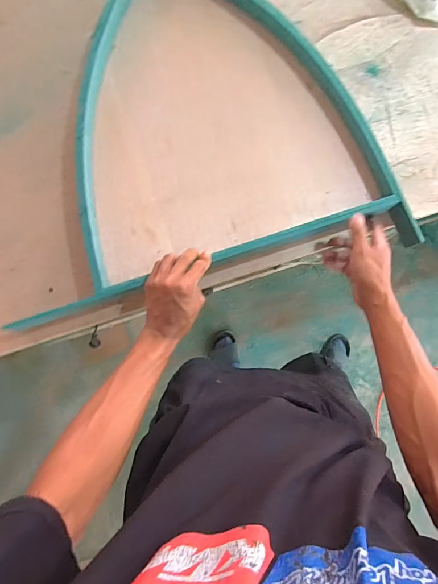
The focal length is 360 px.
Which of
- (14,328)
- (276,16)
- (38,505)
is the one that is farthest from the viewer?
(276,16)

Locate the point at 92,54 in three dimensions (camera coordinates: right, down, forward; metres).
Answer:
(-0.184, -0.348, 0.583)

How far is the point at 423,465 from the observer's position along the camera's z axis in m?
0.360

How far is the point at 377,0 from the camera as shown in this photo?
0.630 meters

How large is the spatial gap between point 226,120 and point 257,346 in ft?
3.075

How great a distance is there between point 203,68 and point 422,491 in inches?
26.28

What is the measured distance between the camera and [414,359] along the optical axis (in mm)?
420

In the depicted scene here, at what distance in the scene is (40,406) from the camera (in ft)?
4.354

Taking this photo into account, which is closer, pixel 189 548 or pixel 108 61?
pixel 189 548

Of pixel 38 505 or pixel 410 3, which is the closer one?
pixel 38 505

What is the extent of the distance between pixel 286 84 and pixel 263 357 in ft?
3.239

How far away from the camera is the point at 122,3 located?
60.2 cm

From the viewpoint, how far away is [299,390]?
47.8 centimetres

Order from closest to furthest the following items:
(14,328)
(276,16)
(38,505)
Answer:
(38,505)
(14,328)
(276,16)

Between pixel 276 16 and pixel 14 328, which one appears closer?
pixel 14 328

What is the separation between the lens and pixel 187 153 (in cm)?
59.5

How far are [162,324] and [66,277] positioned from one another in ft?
0.666

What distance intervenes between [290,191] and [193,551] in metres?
0.520

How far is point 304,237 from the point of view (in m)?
0.585

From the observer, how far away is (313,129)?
0.597 meters

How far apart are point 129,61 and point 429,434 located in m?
0.677

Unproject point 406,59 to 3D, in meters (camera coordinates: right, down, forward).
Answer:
(0.328, -0.399, 0.628)

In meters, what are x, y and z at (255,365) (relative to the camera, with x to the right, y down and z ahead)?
(0.146, 0.293, 1.375)
